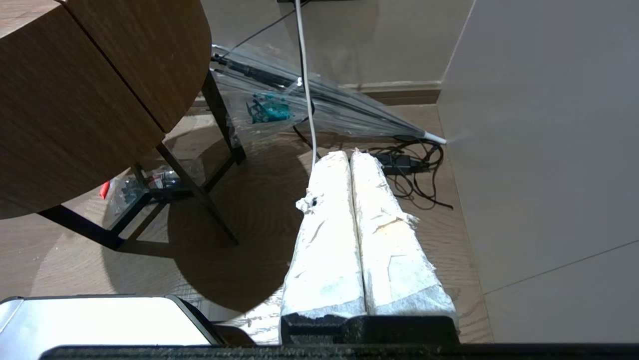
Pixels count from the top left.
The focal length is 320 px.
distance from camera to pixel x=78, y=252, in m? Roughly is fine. The camera is 0.76 m from pixel x=78, y=252.
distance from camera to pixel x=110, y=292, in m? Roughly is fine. The camera is 0.73 m from pixel x=110, y=292.
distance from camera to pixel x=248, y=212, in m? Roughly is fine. The camera is 0.79 m from pixel x=248, y=212.
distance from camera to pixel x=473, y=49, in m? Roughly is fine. The camera is 0.64 m from pixel x=473, y=49.
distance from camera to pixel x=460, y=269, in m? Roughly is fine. The camera is 0.70 m from pixel x=460, y=269.
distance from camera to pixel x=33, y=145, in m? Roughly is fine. The camera is 0.26 m from pixel x=33, y=145.
